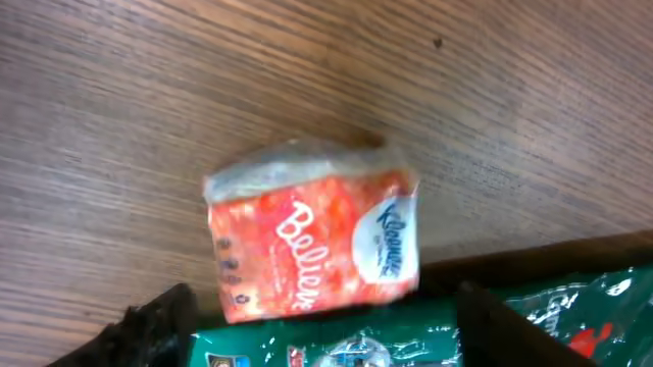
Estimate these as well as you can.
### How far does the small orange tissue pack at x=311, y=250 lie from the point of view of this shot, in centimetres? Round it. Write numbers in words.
Eleven centimetres.

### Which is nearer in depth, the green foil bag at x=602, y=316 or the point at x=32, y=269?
The point at x=32, y=269.

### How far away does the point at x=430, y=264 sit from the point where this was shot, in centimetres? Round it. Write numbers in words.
Sixteen centimetres.

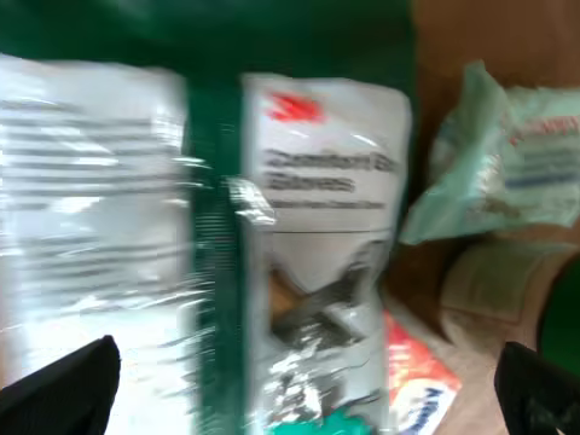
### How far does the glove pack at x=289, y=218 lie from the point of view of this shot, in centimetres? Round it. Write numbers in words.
Twelve centimetres.

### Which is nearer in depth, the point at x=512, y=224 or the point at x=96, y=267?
The point at x=96, y=267.

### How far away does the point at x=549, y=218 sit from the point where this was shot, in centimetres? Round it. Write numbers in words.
Nineteen centimetres.

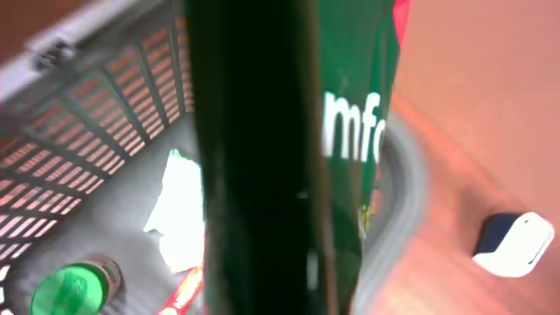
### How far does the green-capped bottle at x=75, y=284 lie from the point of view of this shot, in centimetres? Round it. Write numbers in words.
Thirty centimetres.

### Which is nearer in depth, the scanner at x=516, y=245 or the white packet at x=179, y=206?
The white packet.

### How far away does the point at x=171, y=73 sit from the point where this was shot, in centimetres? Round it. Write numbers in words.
Thirty-one centimetres.

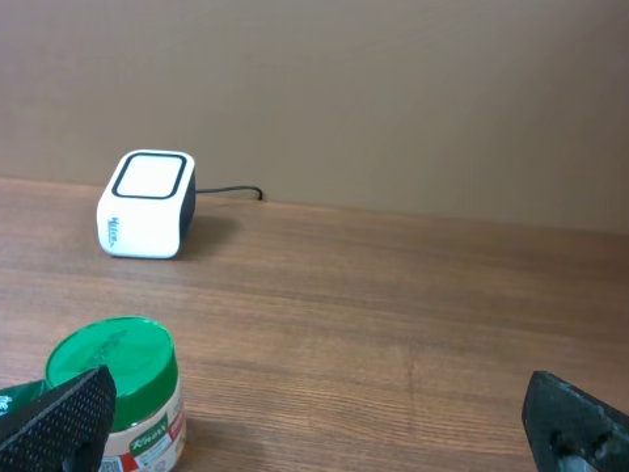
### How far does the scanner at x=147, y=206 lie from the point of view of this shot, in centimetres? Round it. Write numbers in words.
Forty-six centimetres.

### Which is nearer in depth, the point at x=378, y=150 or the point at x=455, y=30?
The point at x=455, y=30.

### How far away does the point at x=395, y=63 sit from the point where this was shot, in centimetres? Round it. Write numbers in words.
Fifty-four centimetres.

